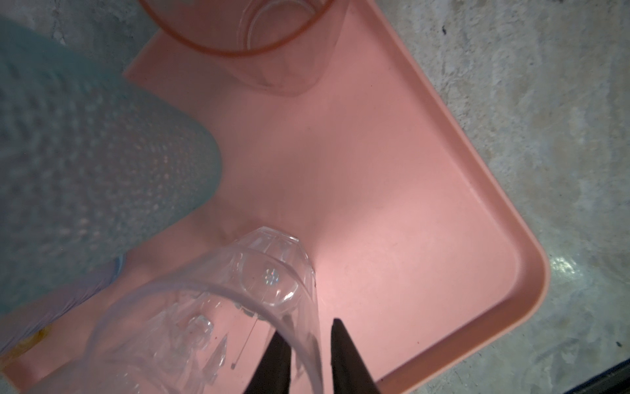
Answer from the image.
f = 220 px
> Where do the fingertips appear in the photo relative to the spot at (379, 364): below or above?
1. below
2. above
2.
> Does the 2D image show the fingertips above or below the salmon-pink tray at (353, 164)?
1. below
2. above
1.
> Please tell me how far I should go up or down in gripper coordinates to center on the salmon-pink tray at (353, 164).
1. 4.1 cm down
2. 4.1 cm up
2.
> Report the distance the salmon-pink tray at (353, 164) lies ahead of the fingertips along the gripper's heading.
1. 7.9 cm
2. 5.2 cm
1.
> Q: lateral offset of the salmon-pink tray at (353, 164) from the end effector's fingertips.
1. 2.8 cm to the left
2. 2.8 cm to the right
2.
